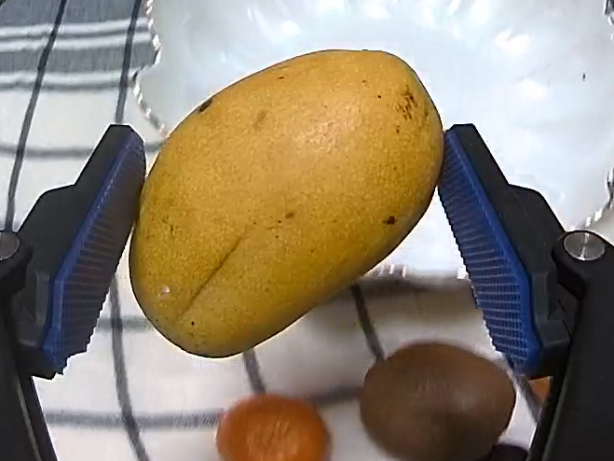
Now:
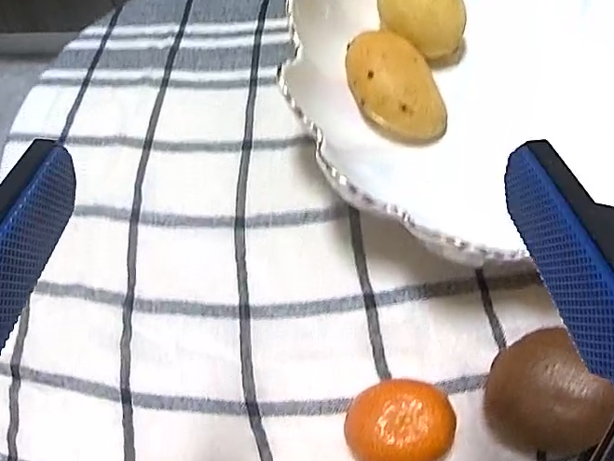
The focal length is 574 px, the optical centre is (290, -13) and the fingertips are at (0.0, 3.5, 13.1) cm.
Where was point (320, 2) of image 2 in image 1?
[183, 1]
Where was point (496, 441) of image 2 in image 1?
[377, 455]
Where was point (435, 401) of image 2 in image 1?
[304, 419]
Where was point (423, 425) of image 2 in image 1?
[292, 443]
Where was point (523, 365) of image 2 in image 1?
[399, 379]
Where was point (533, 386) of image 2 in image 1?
[411, 401]
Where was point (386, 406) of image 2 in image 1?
[253, 426]
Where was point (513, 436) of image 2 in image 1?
[395, 449]
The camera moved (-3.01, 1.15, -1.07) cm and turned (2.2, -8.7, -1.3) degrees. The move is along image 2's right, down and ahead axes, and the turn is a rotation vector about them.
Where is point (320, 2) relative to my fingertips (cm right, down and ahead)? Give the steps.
In image 1: (183, 1)
Lens distortion: small
Corrected for the turn = (183, 1) rotated by (-2.2, 8.7, 1.3) degrees = (271, 21)
Disparity in x = 271 - 320 = -49 px
Pixels from centre = 271 - 290 = -19 px
Depth = (focal length × move right - pixels from centre × move ahead) / disparity = (574 × (-3.01) - (-19) × (-1.07)) / (-49) = (-1727.74 - 20.33) / (-49) = -1748.07 / (-49) = 35.7 cm
Right of the camera = (x - centre x) × depth / focal length = (320 - 290) × 35.7 / 574 = 1.9 cm
Down from the camera = (y - centre y) × depth / focal length = (2 - (-13)) × 35.7 / 574 = 0.9 cm
From the fingertips = (right, down, depth) - fingertips = (1.9, 0.9, 35.7) - (0.0, 3.5, 13.1) = (1.9, -2.6, 22.6) cm
Between the fingers? no
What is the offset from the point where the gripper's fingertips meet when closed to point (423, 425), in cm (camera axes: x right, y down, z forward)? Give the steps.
In image 1: (292, 443)
Lens distortion: too large to triangulate
Depth by eye ≈ 17.1 cm
Right of the camera ≈ 5.2 cm
Down from the camera ≈ 17.0 cm
From the fingertips = (right, down, depth) - fingertips = (5.2, 17.0, 17.1) - (0.0, 3.5, 13.1) = (5.2, 13.5, 4.0) cm
Between the fingers? no
